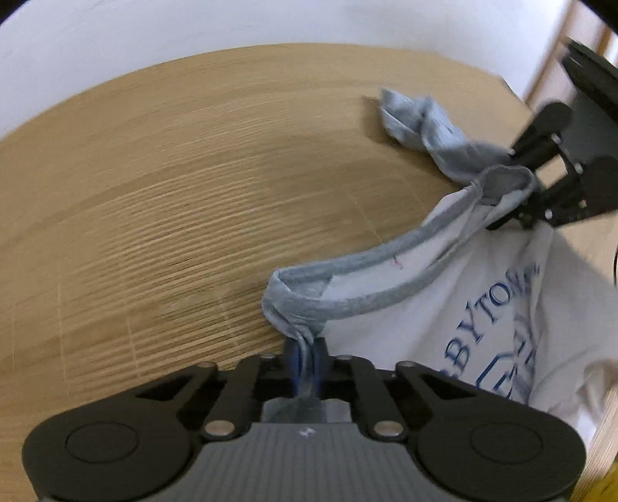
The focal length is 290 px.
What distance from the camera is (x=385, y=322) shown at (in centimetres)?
15.6

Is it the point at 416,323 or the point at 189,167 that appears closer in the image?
the point at 416,323

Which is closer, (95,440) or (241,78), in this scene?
(95,440)

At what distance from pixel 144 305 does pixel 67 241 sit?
87 mm

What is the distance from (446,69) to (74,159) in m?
0.59

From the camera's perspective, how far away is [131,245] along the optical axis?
0.537 feet

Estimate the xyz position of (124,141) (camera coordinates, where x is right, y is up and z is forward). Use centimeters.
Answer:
(-16.8, 11.8, 20.7)

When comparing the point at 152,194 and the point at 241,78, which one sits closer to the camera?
the point at 152,194

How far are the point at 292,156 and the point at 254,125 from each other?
0.05 meters

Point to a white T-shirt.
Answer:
[456, 321]

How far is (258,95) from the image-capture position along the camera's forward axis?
10.10 inches

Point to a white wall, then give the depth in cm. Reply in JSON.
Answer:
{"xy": [193, 34], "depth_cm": 35.4}

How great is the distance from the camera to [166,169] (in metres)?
0.20

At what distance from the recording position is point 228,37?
15.06 inches

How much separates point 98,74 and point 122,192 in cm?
39.5

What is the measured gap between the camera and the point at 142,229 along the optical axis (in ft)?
0.56

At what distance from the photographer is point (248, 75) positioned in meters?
0.28

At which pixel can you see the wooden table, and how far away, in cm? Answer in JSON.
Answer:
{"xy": [154, 193], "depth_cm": 18.5}

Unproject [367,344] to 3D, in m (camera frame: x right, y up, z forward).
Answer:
(0.032, -0.039, 0.149)

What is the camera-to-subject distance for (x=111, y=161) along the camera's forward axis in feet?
0.64
